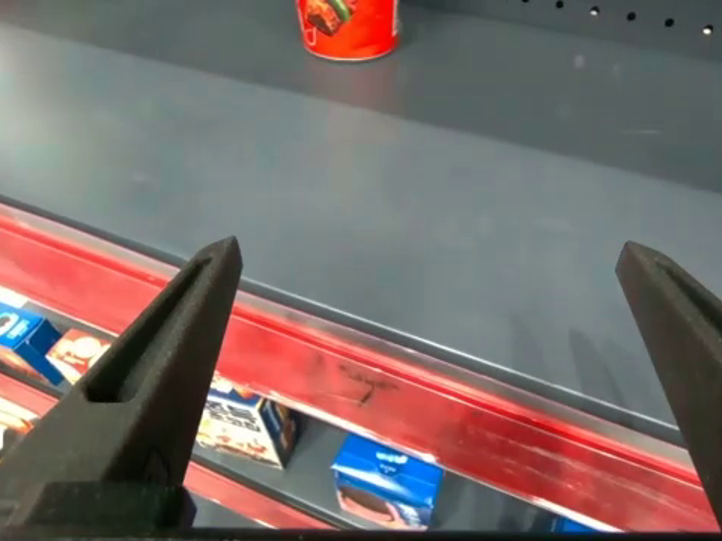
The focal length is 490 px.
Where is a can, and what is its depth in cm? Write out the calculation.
Position in the image: (348, 27)
Edges: (301, 30), (397, 30)
Span in the image = 397 - 301 = 96 px
True span: about 6.0 cm
Depth = focal length * true span / span in the image = 490 * 6.0 / 96 = 30.6 cm
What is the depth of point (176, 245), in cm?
19.8
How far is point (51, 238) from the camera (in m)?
0.201
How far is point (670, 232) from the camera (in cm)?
20.6
